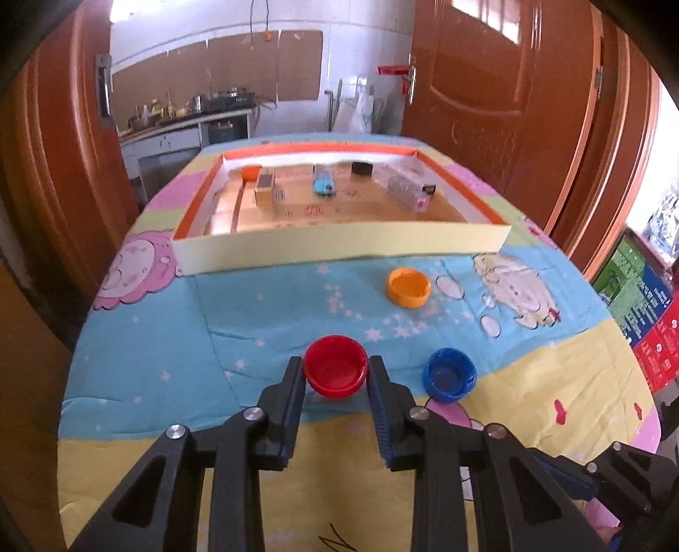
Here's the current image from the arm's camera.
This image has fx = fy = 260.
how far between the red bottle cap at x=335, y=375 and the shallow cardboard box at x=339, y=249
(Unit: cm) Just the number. 10.0
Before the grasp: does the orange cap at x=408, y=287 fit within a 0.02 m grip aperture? No.
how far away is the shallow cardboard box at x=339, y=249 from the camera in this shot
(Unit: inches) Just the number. 7.5
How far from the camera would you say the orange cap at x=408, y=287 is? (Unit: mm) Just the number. 177
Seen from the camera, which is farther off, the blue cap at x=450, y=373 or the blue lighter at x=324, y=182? blue lighter
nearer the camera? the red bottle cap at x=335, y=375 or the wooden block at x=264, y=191 red bottle cap
